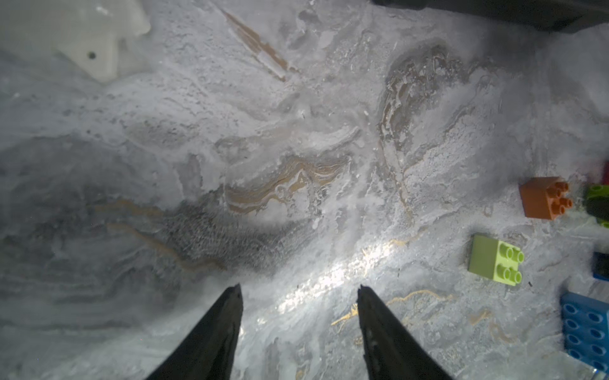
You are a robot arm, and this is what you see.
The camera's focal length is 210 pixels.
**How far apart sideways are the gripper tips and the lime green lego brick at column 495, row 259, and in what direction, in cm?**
Right by 16.2 centimeters

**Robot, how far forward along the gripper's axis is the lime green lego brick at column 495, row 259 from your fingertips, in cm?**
6.7 centimeters

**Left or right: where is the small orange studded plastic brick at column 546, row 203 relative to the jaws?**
Right

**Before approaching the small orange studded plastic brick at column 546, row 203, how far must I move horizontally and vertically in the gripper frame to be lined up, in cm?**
Right by 23.6 centimeters / down by 2.3 centimeters

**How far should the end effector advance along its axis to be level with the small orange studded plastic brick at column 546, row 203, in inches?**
4.3 inches

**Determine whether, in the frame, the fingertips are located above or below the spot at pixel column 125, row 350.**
Above

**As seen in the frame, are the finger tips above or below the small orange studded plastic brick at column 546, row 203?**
Below

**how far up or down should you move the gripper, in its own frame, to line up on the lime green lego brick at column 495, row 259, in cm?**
Down by 4.6 centimeters

